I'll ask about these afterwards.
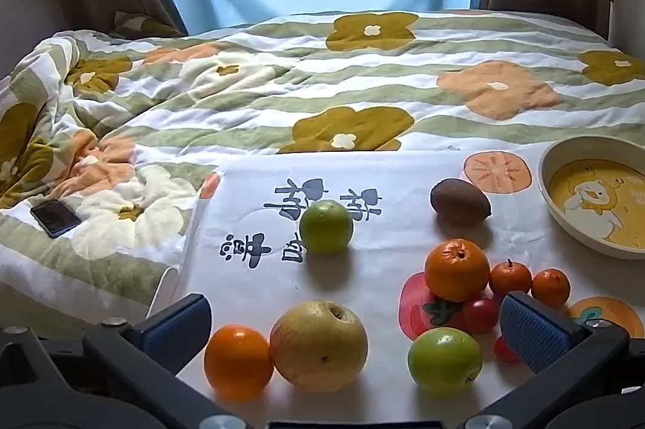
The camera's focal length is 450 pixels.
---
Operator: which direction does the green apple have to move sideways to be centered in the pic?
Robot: left
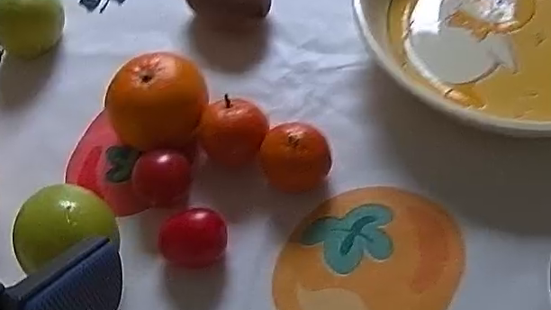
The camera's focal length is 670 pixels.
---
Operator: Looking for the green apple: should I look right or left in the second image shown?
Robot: left
